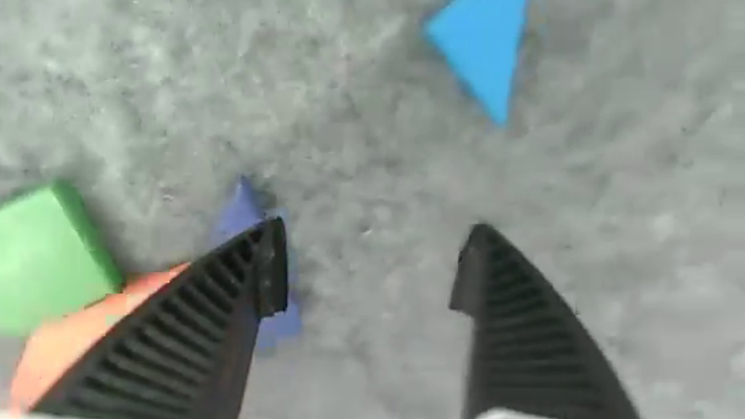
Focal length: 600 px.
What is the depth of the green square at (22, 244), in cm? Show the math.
Physical size ≈ 3.5 cm
Edge pixels: (2, 203), (57, 316)
Apparent size = √((57 - 2)² + (316 - 203)²) = 126 px
Distance = focal length · physical size / apparent size = 600 · 3.5 / 126 = 16.7 cm
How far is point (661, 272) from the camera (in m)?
0.193
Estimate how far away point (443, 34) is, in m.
0.160
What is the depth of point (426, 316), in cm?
19.1
